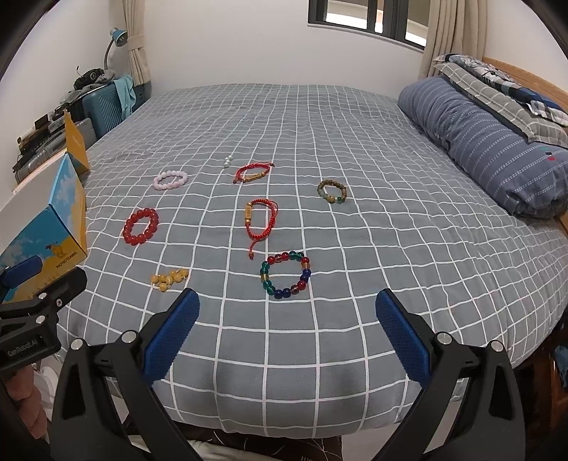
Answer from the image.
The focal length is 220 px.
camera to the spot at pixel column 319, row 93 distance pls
92.0 cm

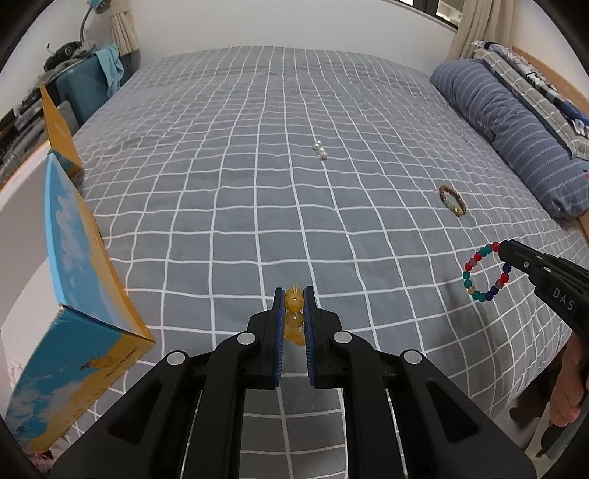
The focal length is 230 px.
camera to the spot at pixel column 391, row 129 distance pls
44.5 cm

